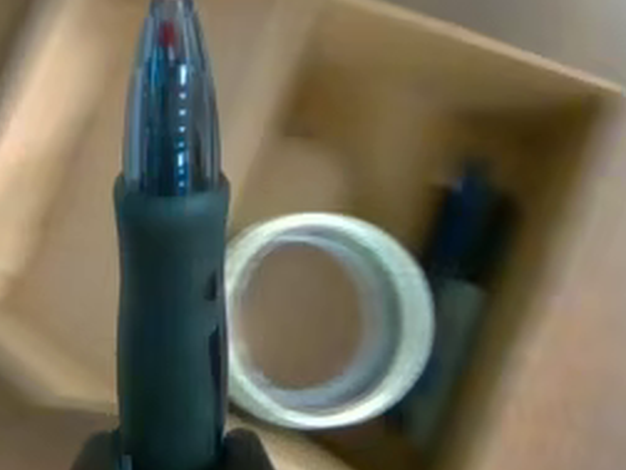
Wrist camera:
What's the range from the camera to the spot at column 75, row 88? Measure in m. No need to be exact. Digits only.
0.42
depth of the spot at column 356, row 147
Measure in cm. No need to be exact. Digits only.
43
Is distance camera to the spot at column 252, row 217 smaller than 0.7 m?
yes
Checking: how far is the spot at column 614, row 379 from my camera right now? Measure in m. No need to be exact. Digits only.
0.43
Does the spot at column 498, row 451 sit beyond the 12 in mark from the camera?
yes
